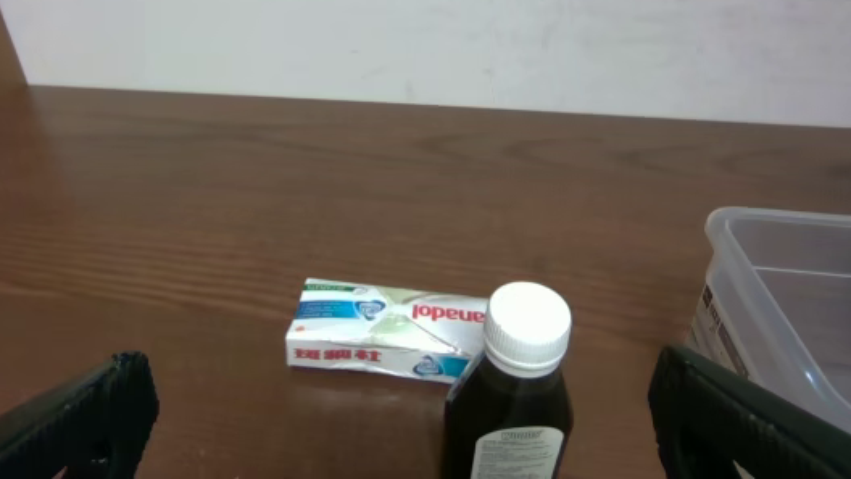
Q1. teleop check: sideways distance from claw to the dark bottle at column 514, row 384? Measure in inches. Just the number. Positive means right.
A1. 2

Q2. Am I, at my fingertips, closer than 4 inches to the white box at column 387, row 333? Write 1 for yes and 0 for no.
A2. 0

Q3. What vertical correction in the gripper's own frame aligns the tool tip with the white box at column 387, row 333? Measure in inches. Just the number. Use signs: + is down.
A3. 5

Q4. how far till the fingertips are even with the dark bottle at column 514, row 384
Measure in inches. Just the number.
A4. 3

